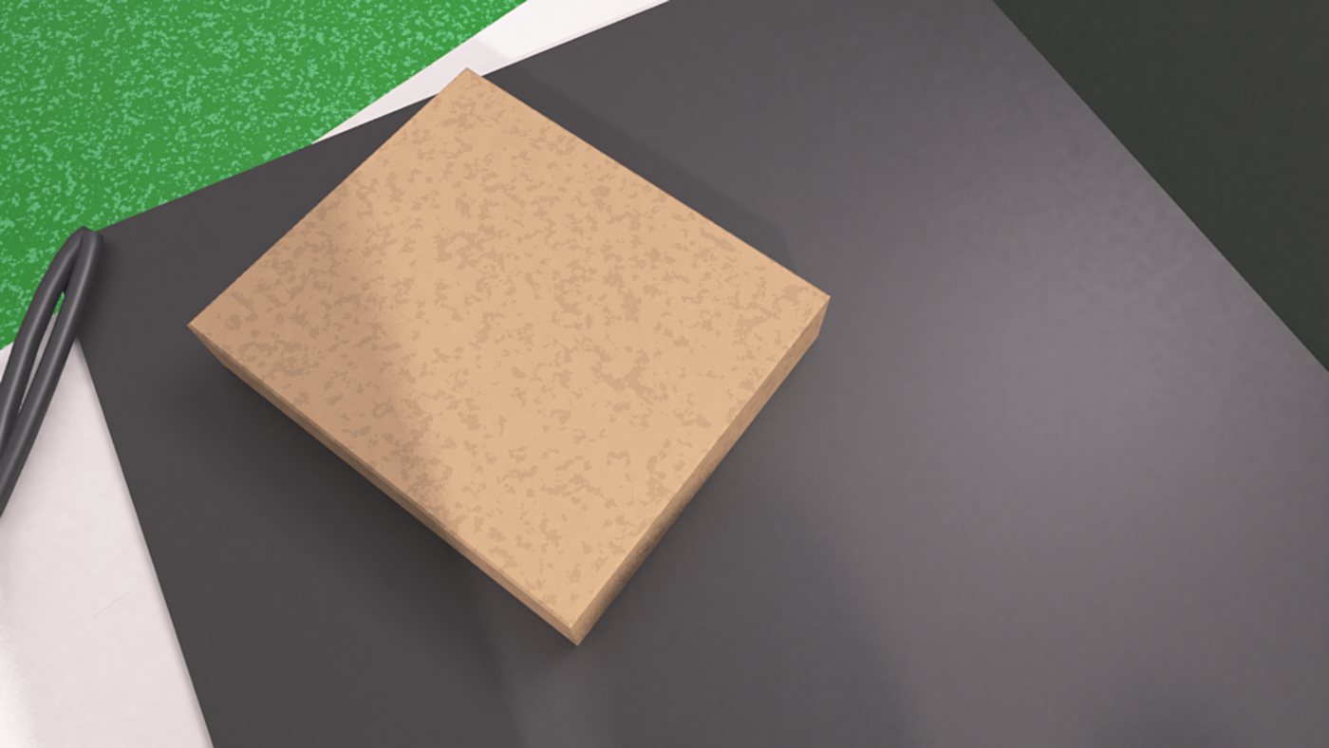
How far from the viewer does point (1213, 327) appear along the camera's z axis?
11.84 inches

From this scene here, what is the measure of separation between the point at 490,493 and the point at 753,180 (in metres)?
0.138

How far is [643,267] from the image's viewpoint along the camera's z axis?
27.8 centimetres

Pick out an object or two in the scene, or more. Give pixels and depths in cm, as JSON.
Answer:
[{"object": "box", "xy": [517, 344], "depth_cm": 26.8}]

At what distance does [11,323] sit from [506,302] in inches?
40.00

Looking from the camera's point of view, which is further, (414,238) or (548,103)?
(548,103)

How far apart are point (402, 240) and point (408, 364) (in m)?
0.039

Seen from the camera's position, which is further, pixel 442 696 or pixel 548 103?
pixel 548 103

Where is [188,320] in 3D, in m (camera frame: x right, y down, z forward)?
(-0.144, -0.016, 0.300)

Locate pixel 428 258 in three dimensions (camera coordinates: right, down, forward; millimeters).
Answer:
(-66, -32, 279)

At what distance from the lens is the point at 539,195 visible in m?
0.288

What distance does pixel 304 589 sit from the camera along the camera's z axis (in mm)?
266

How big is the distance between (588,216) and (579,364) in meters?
0.047

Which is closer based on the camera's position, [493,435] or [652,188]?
[493,435]

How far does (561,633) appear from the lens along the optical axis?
0.261 meters

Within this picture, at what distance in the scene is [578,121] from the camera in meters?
0.332

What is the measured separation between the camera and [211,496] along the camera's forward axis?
0.277 metres

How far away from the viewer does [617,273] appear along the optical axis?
0.277m
